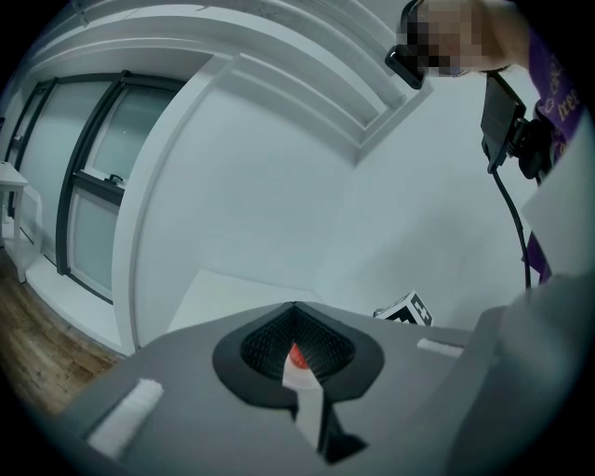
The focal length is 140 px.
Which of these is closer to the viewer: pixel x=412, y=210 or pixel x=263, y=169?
Pixel x=412, y=210
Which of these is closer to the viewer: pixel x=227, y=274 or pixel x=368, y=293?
Pixel x=368, y=293
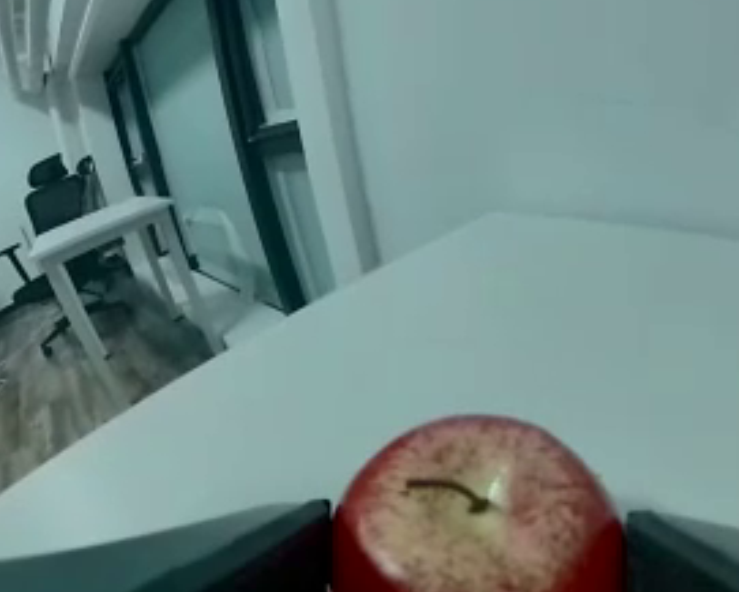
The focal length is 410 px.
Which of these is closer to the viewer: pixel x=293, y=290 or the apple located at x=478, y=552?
The apple located at x=478, y=552
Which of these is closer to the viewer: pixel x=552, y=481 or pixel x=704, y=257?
Pixel x=552, y=481
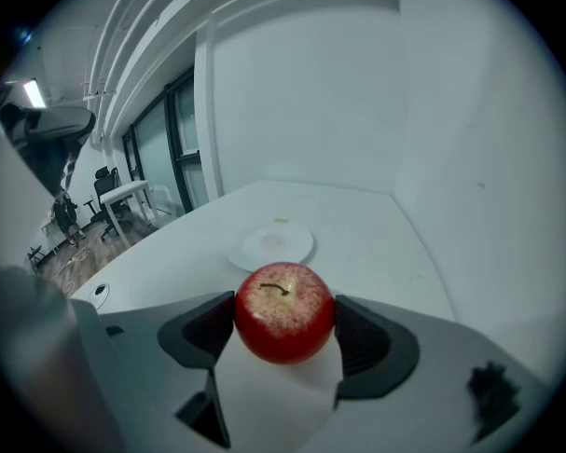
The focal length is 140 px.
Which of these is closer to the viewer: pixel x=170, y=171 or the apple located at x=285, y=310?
The apple located at x=285, y=310
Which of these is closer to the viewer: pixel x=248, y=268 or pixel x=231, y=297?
Pixel x=231, y=297
